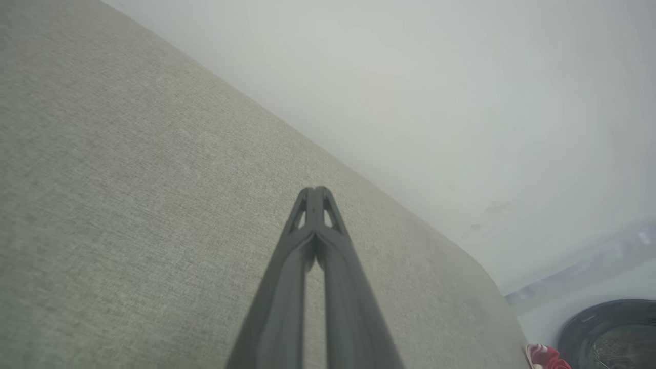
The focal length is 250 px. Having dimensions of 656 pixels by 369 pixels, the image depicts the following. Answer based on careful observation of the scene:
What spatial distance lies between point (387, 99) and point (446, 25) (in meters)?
0.185

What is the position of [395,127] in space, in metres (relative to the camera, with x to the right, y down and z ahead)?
(0.171, -0.121, 0.635)

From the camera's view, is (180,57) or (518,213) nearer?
(180,57)

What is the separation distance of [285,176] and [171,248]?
154mm

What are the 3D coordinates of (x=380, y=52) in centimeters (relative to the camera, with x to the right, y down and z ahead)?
(11.1, -26.3, 53.7)

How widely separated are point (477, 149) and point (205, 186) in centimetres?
68.6

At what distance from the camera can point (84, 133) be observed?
18.1cm

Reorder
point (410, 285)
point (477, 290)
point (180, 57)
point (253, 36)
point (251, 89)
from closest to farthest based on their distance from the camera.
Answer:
1. point (410, 285)
2. point (180, 57)
3. point (477, 290)
4. point (253, 36)
5. point (251, 89)

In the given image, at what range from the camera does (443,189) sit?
749 millimetres

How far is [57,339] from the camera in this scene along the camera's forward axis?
0.111 meters

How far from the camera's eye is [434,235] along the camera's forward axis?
1.631 feet

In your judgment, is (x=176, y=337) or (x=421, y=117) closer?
(x=176, y=337)

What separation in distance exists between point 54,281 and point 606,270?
138.1 cm

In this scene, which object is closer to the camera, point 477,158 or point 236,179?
point 236,179

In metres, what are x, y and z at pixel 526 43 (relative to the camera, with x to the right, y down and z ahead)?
(0.430, -0.285, 0.528)

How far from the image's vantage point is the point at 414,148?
669 mm

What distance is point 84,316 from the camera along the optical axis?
12.2cm

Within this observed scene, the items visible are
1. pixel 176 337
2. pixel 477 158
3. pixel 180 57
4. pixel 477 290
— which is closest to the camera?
pixel 176 337

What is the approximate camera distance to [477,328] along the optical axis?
358 millimetres

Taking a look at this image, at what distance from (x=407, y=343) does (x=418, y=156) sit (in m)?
0.514

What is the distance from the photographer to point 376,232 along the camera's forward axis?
355 millimetres

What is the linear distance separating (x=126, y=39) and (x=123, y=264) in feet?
0.978

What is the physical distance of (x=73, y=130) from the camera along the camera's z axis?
0.578ft
